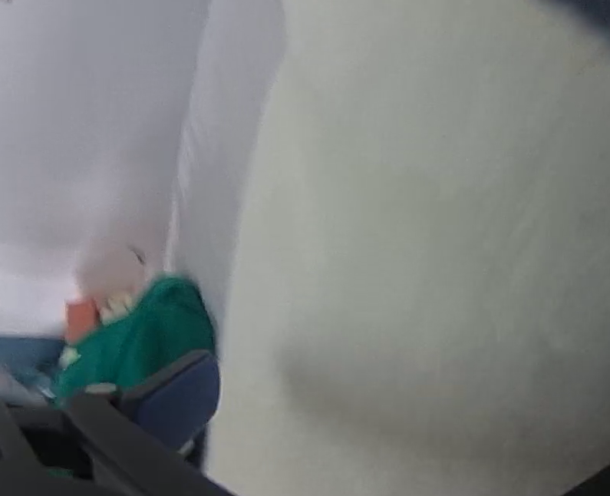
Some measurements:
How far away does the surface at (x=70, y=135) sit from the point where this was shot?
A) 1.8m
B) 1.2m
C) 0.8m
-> A
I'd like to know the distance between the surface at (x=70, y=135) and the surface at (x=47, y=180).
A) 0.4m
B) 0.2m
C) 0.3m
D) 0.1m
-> B
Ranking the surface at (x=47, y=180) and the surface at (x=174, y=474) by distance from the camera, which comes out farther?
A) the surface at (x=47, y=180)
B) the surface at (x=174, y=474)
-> A
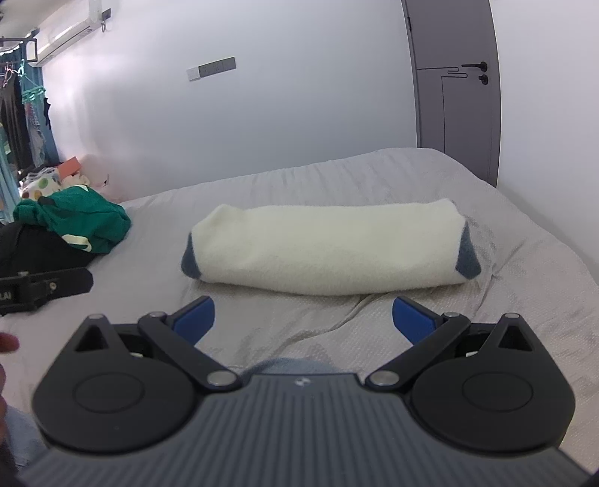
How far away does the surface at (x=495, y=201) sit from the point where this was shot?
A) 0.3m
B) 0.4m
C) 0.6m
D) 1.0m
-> C
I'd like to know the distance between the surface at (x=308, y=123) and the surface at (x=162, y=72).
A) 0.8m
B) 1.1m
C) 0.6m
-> B
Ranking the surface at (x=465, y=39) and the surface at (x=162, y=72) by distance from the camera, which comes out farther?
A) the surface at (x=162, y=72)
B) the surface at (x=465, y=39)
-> A
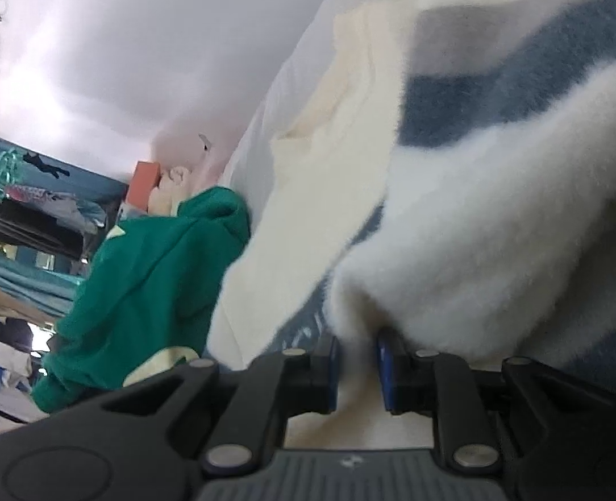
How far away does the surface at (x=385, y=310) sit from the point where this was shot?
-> 0.1m
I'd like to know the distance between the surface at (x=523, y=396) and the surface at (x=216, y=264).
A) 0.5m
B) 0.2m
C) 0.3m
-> A
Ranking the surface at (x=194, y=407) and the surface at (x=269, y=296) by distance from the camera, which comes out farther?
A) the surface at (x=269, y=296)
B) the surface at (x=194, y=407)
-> A
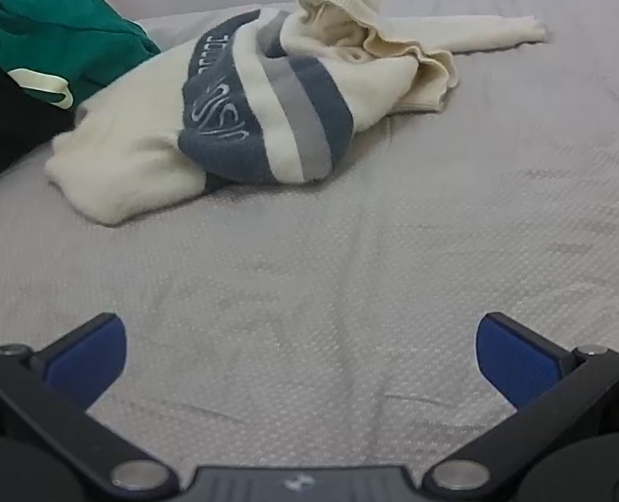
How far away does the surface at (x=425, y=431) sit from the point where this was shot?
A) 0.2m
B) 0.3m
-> B
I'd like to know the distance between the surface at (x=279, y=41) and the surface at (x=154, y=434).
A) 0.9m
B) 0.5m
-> B
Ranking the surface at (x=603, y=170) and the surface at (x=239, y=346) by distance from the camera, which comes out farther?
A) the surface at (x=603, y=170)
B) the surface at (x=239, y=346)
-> A
